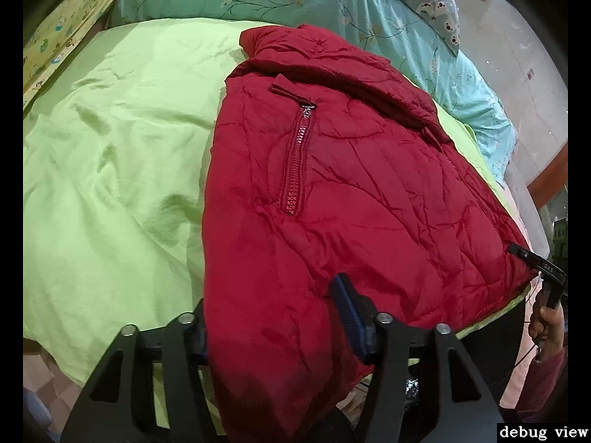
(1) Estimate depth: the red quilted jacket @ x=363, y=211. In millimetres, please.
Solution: 159mm
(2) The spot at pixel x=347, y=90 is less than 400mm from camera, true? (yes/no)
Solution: Yes
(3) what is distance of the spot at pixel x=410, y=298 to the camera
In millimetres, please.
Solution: 132mm
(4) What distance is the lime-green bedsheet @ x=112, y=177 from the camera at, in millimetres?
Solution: 130mm
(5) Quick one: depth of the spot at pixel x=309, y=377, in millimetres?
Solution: 82mm
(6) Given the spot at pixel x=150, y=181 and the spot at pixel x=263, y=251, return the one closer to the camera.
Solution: The spot at pixel x=263, y=251
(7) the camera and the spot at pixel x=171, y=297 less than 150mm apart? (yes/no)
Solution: Yes
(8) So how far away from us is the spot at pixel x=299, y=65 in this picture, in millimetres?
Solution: 218mm
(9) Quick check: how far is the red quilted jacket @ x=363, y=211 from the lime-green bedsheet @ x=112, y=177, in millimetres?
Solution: 212mm
